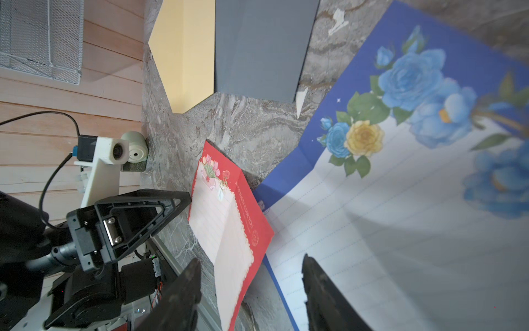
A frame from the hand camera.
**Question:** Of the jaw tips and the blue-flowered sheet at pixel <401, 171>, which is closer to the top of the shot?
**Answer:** The blue-flowered sheet at pixel <401, 171>.

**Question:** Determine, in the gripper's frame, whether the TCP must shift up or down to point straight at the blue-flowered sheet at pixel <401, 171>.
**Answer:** Up.

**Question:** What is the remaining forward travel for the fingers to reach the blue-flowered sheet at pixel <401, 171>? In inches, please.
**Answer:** Roughly 0.8 in.

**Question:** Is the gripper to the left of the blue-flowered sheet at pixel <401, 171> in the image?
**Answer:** Yes.

